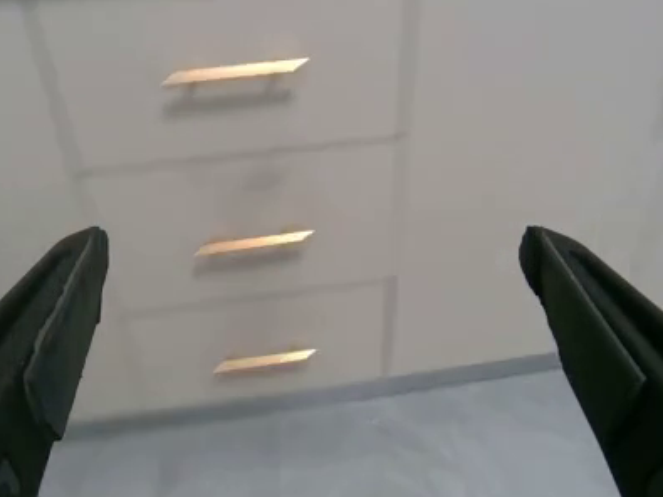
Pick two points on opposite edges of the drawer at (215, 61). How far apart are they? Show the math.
True span ≈ 37.6 cm
Edges: (58, 74), (399, 46)
Span in pixels = √((399 − 58)² + (74 − 46)²) = 342 px
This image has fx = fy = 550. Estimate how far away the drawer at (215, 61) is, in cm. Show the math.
Depth = focal length × true span / span in pixels = 550 × 37.6 / 342 = 60.5 cm
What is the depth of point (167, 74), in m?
0.602
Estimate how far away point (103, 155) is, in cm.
64.1
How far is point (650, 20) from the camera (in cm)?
64.3
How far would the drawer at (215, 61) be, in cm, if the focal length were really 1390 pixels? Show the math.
Depth = focal length × true span / span in pixels = 1390 × 37.6 / 342 = 152.8 cm
